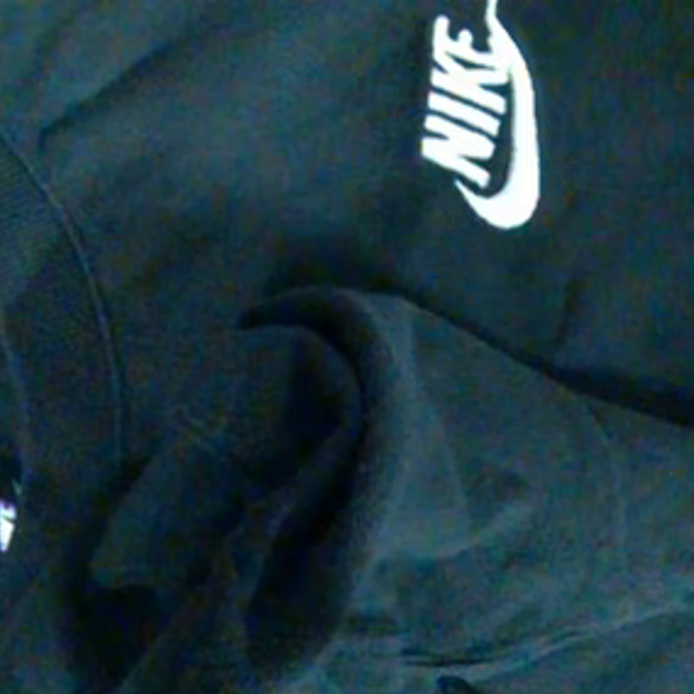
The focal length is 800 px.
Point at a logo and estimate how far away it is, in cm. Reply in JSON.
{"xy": [482, 84], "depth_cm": 14.7}
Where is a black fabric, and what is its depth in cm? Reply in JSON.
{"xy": [607, 460], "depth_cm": 15.6}
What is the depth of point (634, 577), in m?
0.16
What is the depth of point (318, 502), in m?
0.13
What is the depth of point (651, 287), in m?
0.16
